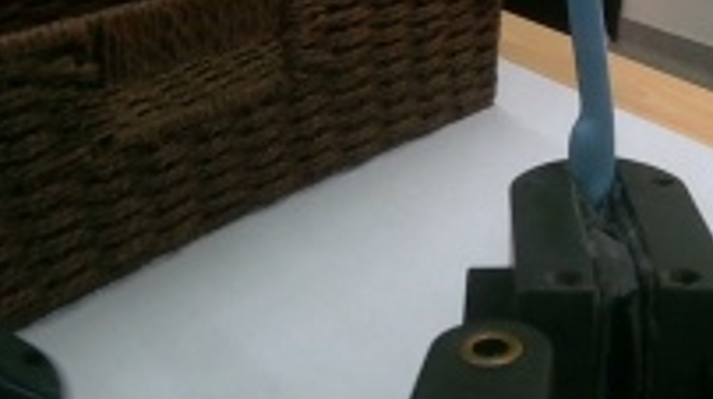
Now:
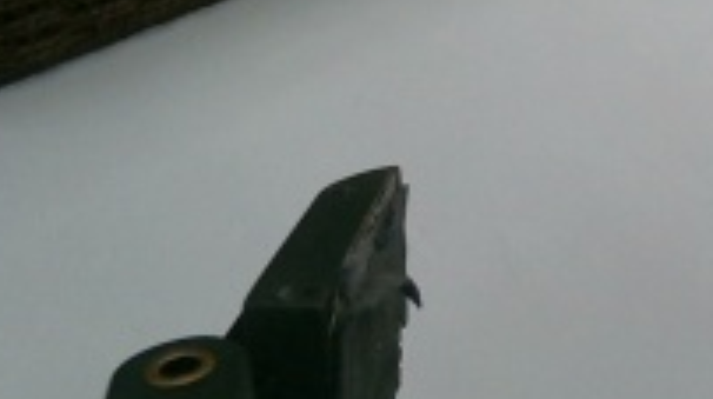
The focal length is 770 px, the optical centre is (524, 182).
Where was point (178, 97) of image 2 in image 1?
[79, 394]
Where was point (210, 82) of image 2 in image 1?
[115, 373]
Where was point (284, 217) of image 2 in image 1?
out of view
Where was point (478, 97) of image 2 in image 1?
[402, 364]
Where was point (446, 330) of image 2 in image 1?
out of view
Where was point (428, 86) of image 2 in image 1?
[350, 356]
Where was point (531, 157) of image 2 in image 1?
out of view
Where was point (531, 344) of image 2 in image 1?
out of view
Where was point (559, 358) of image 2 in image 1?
out of view
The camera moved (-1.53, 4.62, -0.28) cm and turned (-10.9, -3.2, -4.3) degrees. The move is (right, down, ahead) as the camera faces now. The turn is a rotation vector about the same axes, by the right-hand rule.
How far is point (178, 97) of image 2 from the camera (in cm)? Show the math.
In image 1: (79, 394)
Lens distortion: small
Without the rotation = (79, 394) rotated by (10.9, 3.2, 4.3) degrees = (138, 209)
Disparity in y = 209 - 97 = 112 px
Pixels from centre = 209 - 182 = 27 px
Depth = (focal length * move down - pixels from centre * move ahead) / disparity = (770 * 4.62 - 27 * (-0.28)) / 112 = (3557.4 - (-7.56)) / 112 = 3564.96 / 112 = 31.8 cm
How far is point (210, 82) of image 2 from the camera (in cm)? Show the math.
In image 1: (115, 373)
Lens distortion: small
Without the rotation = (115, 373) rotated by (10.9, 3.2, 4.3) degrees = (171, 192)
Disparity in y = 192 - 82 = 110 px
Pixels from centre = 192 - 182 = 10 px
Depth = (focal length * move down - pixels from centre * move ahead) / disparity = (770 * 4.62 - 10 * (-0.28)) / 110 = (3557.4 - (-2.8)) / 110 = 3560.2 / 110 = 32.4 cm
